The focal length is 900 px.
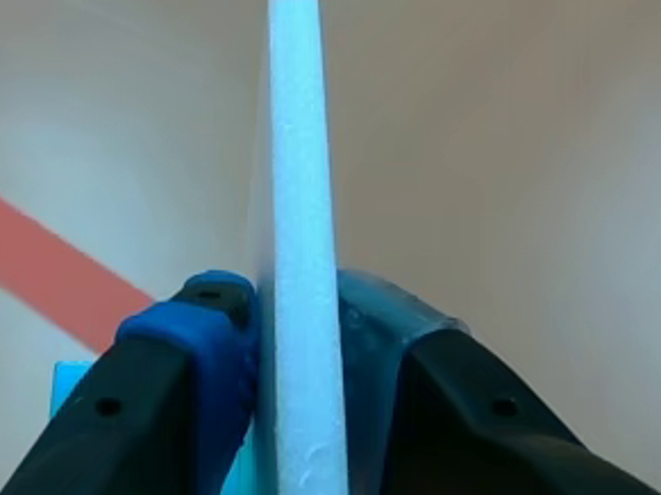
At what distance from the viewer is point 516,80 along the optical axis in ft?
0.883

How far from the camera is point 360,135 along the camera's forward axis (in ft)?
0.819

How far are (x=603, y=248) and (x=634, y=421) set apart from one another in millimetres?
47

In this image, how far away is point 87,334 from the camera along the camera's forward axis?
8.05 inches

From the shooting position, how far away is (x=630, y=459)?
0.688ft

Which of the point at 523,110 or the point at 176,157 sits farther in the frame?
the point at 523,110

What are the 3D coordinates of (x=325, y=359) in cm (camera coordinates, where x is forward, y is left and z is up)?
(10.5, 0.1, -1.3)

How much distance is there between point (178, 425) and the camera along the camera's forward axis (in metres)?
0.107

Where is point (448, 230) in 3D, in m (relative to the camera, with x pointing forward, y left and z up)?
(0.237, -0.030, 0.004)

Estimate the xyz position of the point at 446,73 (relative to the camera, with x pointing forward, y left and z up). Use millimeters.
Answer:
(266, -33, 50)

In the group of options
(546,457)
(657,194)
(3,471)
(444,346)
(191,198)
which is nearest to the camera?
(546,457)

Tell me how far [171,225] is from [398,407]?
0.124 m

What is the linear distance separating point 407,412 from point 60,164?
149mm

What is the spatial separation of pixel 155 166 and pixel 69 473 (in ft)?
0.518

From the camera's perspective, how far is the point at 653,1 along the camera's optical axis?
296mm

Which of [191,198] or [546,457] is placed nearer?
[546,457]

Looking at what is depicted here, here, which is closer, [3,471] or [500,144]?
[3,471]

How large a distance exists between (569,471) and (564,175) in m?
0.175

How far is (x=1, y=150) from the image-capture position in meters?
0.229

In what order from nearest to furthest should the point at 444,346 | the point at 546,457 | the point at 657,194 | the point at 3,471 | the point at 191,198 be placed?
the point at 546,457 → the point at 444,346 → the point at 3,471 → the point at 191,198 → the point at 657,194

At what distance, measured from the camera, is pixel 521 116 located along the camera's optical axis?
0.261m

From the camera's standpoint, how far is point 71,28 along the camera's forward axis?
10.08 inches

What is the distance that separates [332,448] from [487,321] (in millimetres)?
129
